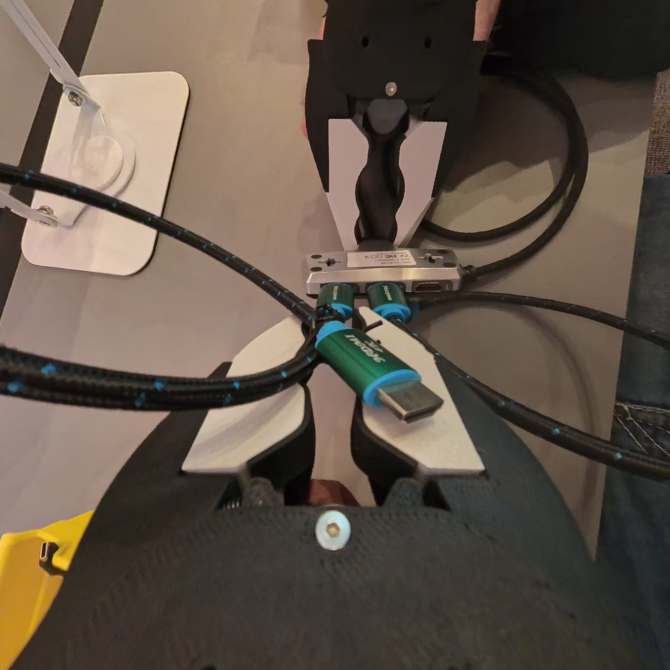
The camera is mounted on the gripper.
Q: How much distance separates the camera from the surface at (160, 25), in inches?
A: 12.5 inches.
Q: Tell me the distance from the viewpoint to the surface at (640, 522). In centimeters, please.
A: 19.4 centimeters.
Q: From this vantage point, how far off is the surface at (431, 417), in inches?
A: 2.9 inches.
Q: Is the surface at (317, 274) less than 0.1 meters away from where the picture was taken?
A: No.
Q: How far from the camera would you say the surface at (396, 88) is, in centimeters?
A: 14.9 centimeters.
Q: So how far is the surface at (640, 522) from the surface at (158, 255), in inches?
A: 17.7 inches.
